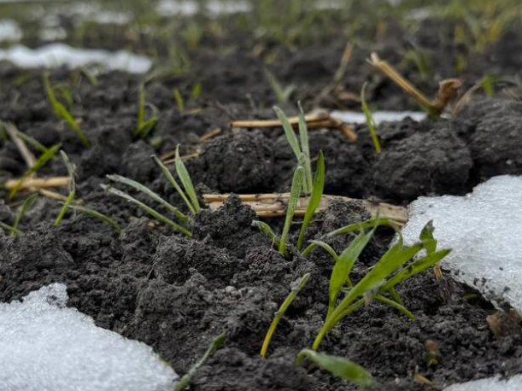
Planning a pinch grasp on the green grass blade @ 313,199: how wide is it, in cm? I'd say 0.6 centimetres.
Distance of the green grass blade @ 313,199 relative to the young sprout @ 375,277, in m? Around 0.074 metres.
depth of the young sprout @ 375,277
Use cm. Roughly 36.8 centimetres.
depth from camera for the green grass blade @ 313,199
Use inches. About 17.0 inches from the camera.
